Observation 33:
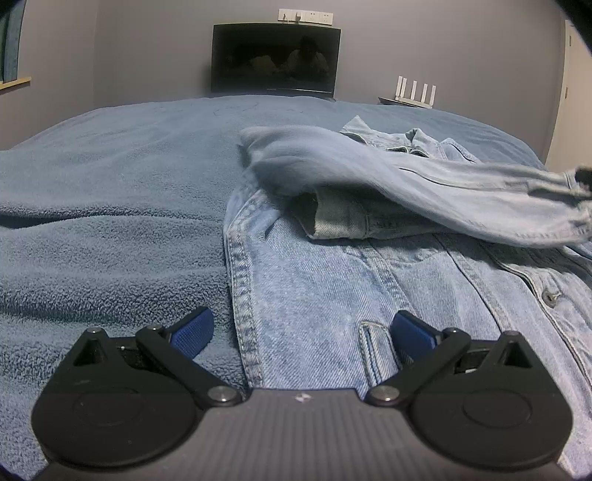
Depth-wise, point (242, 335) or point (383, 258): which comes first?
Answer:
Point (242, 335).
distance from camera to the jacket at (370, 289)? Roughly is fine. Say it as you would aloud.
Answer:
Sixteen centimetres.
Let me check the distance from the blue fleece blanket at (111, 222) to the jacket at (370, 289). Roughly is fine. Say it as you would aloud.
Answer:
Seventeen centimetres.
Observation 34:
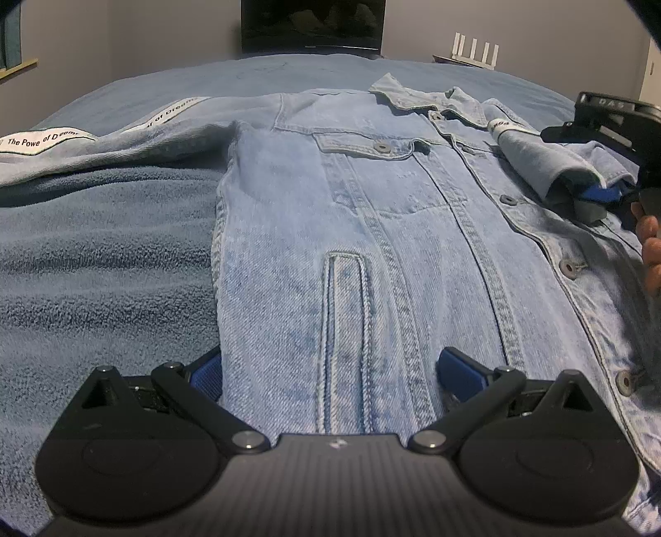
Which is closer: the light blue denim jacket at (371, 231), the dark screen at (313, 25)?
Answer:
The light blue denim jacket.
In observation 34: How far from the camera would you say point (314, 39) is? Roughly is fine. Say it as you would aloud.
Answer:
One hundred thirty-five centimetres.
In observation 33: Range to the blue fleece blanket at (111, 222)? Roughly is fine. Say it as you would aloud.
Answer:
Fifteen centimetres.
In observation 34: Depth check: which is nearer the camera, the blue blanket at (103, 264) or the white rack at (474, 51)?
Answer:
The blue blanket.
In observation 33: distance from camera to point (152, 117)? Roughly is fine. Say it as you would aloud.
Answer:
Fifty-one centimetres.
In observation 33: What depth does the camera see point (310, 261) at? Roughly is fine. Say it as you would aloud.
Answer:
Seventeen centimetres.
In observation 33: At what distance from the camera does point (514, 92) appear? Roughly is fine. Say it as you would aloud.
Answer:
One hundred fifty-six centimetres.
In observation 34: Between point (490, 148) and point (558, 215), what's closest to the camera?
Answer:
Point (558, 215).
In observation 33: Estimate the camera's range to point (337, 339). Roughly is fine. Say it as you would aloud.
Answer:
Thirteen centimetres.
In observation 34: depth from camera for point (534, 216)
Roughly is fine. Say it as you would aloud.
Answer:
Twenty-four centimetres.
